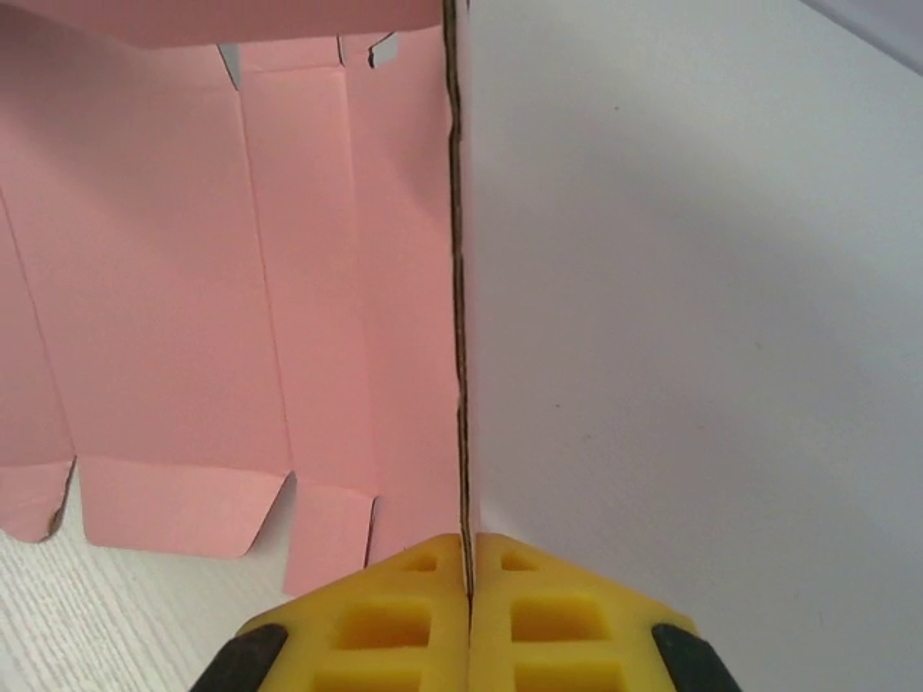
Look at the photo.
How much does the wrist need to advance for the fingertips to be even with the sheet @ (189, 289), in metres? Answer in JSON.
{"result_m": 0.119}
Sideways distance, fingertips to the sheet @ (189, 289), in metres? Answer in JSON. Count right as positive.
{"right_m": -0.099}
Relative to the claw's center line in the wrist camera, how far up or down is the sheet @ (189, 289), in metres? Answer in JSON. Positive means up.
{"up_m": 0.003}
